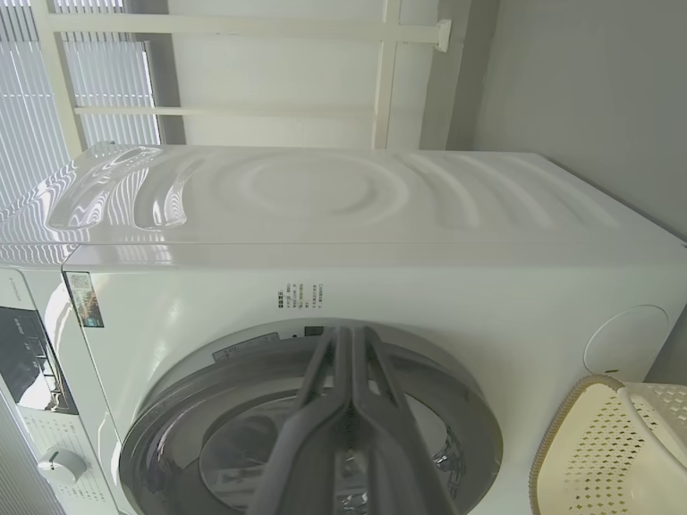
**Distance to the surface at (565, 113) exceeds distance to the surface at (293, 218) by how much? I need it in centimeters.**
roughly 28.9 cm

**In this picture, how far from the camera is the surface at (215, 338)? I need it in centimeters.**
roughly 45.9 cm

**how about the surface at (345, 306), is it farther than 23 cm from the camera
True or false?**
true

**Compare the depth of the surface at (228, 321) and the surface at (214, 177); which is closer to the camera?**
the surface at (228, 321)

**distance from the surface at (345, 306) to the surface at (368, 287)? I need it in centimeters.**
roughly 3.1 cm

